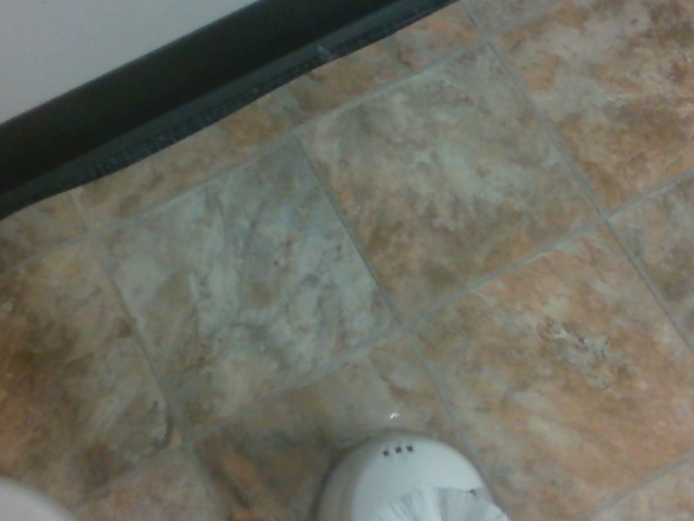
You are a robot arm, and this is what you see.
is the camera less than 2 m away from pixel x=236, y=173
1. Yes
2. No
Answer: 1.
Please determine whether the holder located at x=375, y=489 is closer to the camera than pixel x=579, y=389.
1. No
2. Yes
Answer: 2.
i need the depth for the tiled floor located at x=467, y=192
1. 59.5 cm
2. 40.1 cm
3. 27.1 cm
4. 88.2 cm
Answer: 4.
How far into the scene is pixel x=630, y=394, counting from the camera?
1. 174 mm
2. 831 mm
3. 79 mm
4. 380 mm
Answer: 2.
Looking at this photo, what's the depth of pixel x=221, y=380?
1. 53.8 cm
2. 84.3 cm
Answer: 2.
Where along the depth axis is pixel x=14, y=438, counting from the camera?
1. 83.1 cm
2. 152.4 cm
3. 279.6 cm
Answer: 1.
